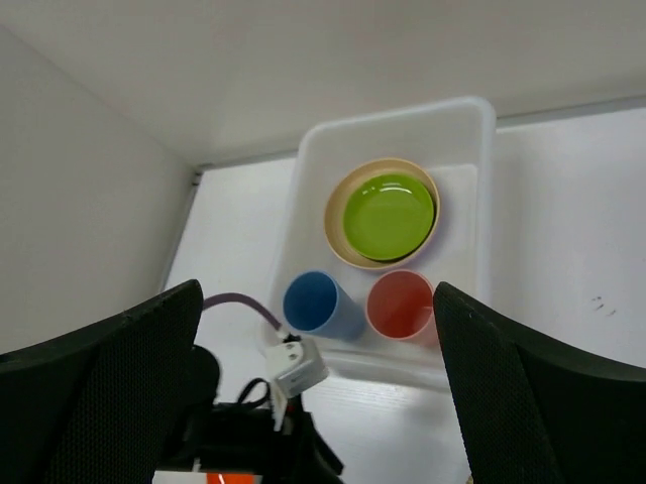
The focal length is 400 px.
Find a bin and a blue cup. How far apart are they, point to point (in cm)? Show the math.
Bin: at (405, 116), depth ≈ 60.0 cm
Blue cup: at (319, 303), depth ≈ 57.9 cm
Difference in the image plane ≈ 30.8 cm
Depth difference = 60.0 - 57.9 = 2.1 cm
Total distance = sqrt(difference in the image plane^2 + depth difference^2) = sqrt(30.8^2 + 2.1^2) = 30.9 cm
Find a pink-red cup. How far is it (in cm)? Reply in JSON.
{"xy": [401, 305], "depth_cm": 50.3}
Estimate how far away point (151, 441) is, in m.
0.109
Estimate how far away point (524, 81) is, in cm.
59.3
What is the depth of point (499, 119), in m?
0.664
